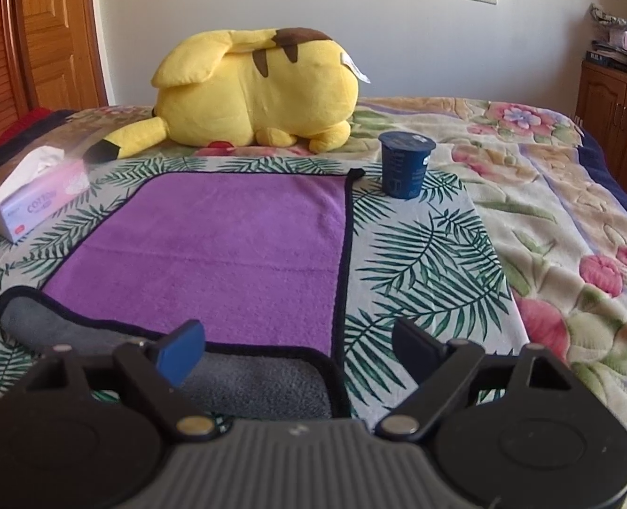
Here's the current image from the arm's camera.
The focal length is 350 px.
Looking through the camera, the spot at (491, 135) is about 25 inches away.
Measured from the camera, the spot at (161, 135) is 21 inches away.
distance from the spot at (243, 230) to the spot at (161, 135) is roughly 14 inches
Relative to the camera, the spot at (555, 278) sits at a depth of 12 inches.
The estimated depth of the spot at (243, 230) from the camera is 13 inches.
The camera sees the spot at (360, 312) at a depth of 10 inches.
